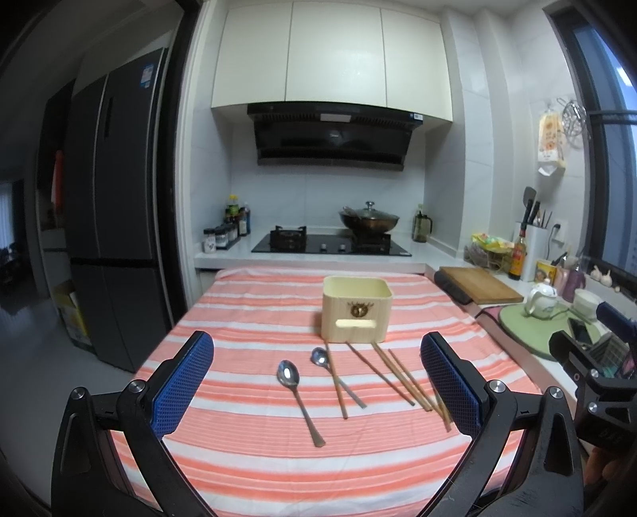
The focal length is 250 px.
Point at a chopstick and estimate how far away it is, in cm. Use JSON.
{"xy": [352, 348], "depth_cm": 53.4}
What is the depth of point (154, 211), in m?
0.854
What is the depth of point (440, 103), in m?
0.968
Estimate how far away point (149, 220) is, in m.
0.878
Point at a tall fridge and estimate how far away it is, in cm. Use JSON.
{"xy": [118, 329], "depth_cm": 103.6}
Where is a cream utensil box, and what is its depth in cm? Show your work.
Location: (357, 304)
Opposite edges: (322, 308), (389, 312)
Apparent span = √((389 - 322)² + (312 - 308)²) = 67 px
Real span ≈ 15.3 cm
Depth = focal length · real span / apparent span = 250 · 15.3 / 67 = 57.1 cm
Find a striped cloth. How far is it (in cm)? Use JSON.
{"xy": [242, 446], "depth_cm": 27.9}
